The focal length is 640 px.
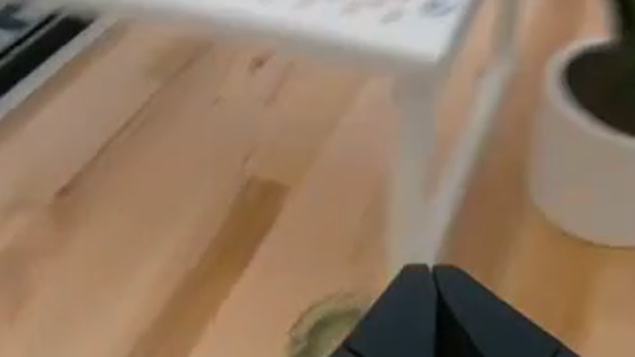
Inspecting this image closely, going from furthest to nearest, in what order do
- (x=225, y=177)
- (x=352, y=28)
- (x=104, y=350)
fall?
(x=225, y=177) > (x=104, y=350) > (x=352, y=28)

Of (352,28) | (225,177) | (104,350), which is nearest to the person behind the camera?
(352,28)

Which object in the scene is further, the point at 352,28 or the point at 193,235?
the point at 193,235

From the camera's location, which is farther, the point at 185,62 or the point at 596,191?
the point at 185,62

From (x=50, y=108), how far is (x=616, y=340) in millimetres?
366

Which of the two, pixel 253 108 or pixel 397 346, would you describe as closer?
pixel 397 346

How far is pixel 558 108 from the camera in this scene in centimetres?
31.4

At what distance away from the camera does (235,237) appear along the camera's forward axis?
1.161 ft

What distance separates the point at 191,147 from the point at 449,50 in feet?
0.760

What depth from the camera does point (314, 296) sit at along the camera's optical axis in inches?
12.84

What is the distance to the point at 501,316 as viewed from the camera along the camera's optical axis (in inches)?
3.24

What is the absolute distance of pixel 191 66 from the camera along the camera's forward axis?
18.21 inches

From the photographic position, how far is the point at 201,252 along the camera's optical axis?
0.347m

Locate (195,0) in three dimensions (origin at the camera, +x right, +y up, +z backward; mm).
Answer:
(-41, 61, -226)

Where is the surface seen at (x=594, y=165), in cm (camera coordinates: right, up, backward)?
(13.7, 0.6, -30.7)

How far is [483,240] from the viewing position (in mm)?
347

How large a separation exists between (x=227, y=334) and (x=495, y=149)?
19.9 cm

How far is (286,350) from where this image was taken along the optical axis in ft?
0.999

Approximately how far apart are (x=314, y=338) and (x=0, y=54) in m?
0.305

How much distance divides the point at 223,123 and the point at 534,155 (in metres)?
0.195

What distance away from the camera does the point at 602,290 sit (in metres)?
0.320

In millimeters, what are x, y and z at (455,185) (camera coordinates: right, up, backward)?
(82, -4, -376)

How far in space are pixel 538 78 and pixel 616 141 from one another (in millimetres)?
163
